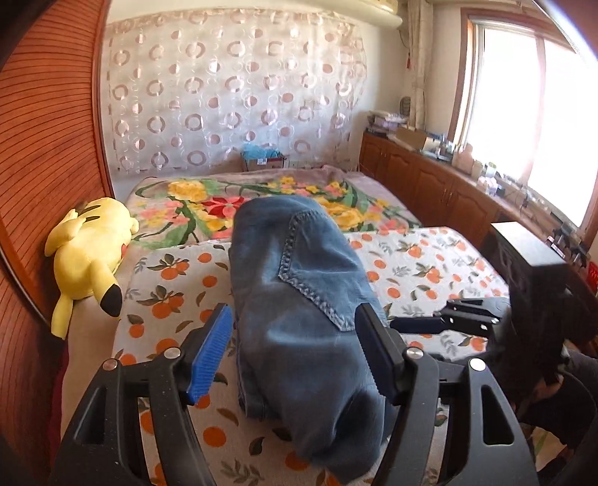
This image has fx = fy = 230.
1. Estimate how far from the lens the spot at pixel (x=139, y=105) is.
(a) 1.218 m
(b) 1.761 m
(a) 1.218 m
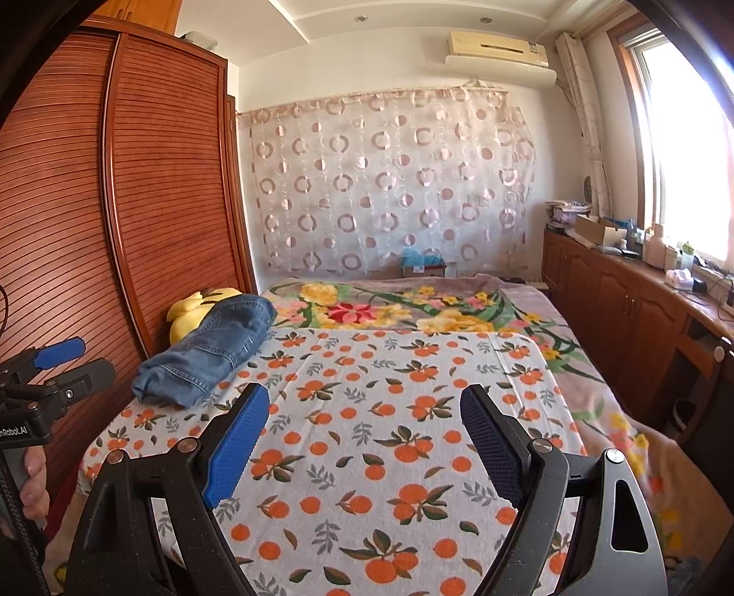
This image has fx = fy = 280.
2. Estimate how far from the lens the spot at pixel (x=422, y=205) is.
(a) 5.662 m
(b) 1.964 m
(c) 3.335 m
(b) 1.964 m
